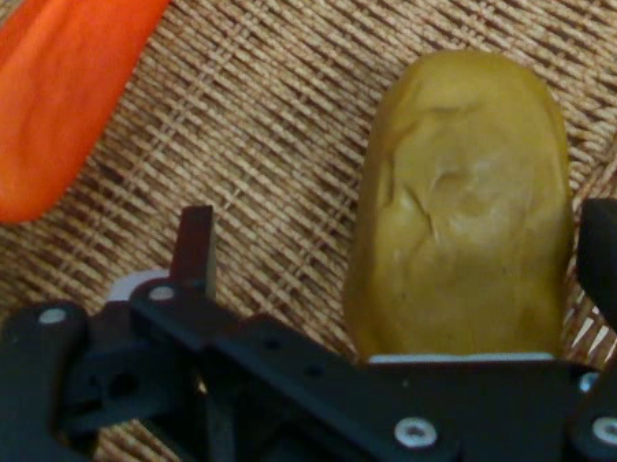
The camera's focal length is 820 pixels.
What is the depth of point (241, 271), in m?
0.249
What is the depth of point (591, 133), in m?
0.248
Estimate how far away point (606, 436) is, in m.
0.093
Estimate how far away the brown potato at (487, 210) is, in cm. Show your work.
True size ≈ 5.0 cm
Endpoints: (359, 199), (573, 218)
Size in pixels = √((573 - 359)² + (218 - 199)²) = 215 px
Depth = focal length · true size / size in pixels = 820 · 5.0 / 215 = 19.1 cm
